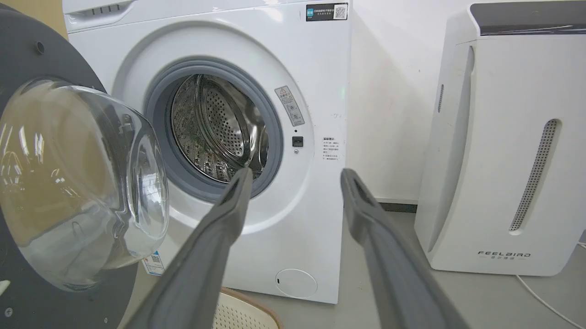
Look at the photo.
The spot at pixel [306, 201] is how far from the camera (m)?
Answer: I'd estimate 0.495 metres.
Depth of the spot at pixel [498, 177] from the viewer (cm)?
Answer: It's about 54.0 centimetres away.
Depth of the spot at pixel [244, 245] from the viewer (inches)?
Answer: 22.8 inches or so.
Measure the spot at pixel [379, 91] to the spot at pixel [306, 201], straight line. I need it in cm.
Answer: Estimated: 59.0 centimetres.
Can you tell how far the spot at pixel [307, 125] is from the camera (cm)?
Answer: Depth: 44.6 centimetres.
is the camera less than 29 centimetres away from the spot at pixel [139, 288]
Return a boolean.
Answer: false
